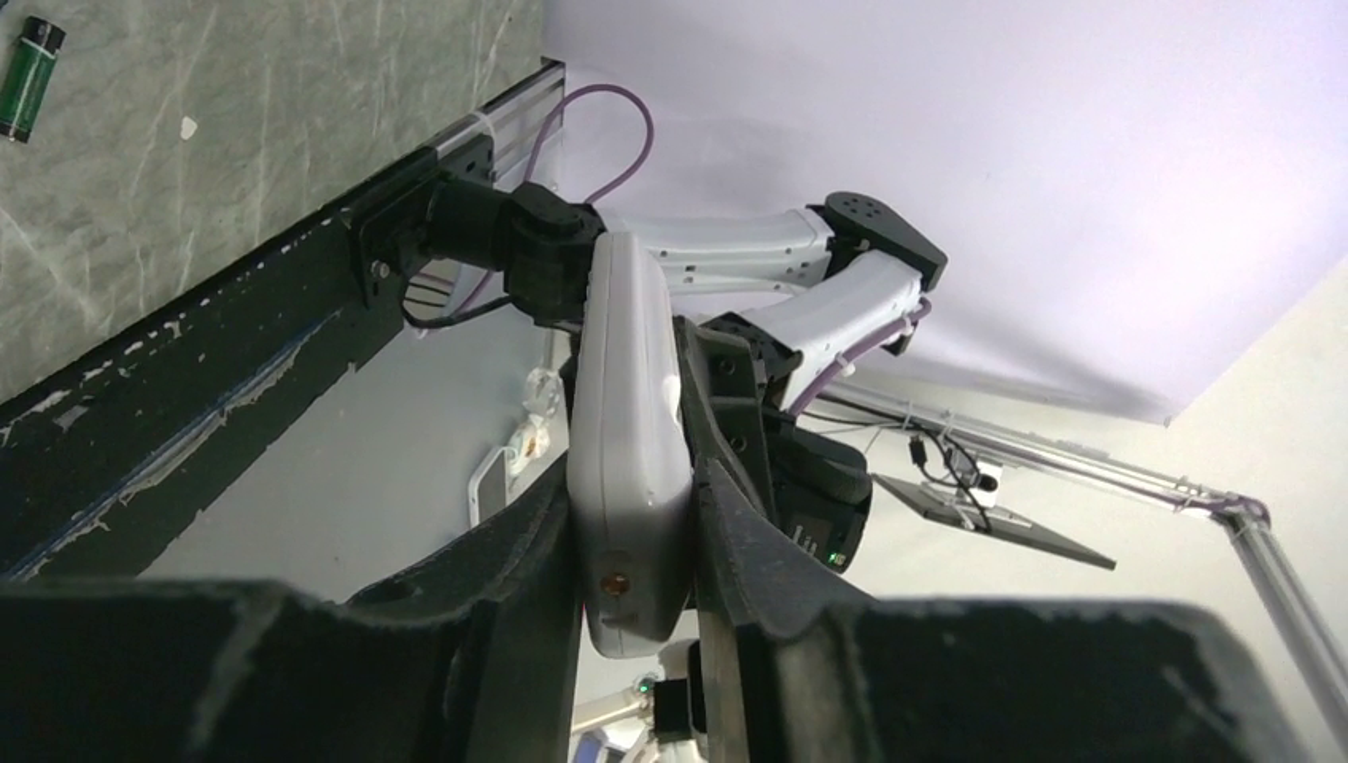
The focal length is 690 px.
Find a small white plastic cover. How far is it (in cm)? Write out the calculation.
Position in the image: (630, 461)
Opposite edges: (570, 445), (685, 444)
Apparent size = sqrt((685 - 570)^2 + (445 - 444)^2) = 115 px
Actual size: about 2.0 cm
Distance = focal length * actual size / apparent size = 690 * 2.0 / 115 = 12.0 cm
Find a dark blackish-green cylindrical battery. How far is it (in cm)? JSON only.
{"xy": [40, 40], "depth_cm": 23.7}
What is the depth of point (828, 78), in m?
0.680
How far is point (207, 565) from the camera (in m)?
0.401
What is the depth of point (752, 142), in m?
0.738
